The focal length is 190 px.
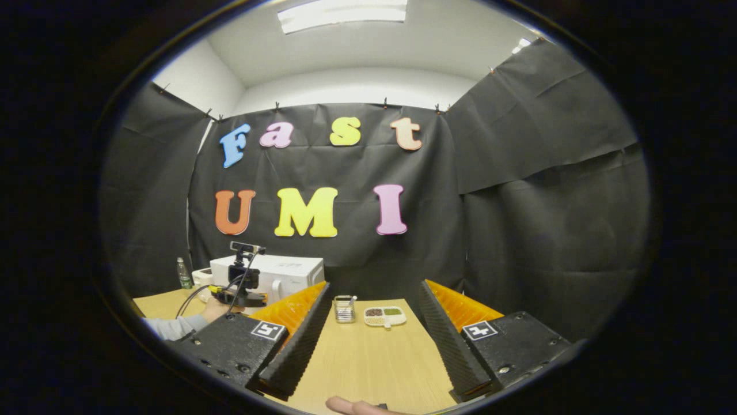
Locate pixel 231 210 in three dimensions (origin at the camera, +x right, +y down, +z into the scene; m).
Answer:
(-0.809, -0.010, 0.854)

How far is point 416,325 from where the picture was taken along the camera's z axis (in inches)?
21.39

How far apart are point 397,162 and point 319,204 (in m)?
0.527

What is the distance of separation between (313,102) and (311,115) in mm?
209

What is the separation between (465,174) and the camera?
915 millimetres

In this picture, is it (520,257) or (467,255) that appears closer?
(520,257)

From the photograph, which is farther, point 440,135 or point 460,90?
point 460,90

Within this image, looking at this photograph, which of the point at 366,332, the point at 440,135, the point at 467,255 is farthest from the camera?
the point at 440,135

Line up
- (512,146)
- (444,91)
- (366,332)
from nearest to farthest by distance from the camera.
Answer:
(366,332) < (512,146) < (444,91)

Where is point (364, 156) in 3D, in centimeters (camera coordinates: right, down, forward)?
(-3.4, -37.3, 105.4)

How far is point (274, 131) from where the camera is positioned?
98.6cm

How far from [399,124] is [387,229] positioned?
2.531 ft

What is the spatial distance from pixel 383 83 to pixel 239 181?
1.503 meters

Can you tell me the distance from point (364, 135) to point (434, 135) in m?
0.451

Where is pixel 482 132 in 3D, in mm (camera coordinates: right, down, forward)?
(591, -471, 749)

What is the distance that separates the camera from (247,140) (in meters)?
0.920

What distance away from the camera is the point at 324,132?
1062 millimetres

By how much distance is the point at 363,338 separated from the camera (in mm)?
468

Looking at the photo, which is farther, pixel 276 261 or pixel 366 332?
pixel 276 261

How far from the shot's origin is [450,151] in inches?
40.30

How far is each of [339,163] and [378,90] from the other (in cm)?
92.9

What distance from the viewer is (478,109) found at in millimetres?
752

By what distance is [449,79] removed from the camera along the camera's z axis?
1.473 metres
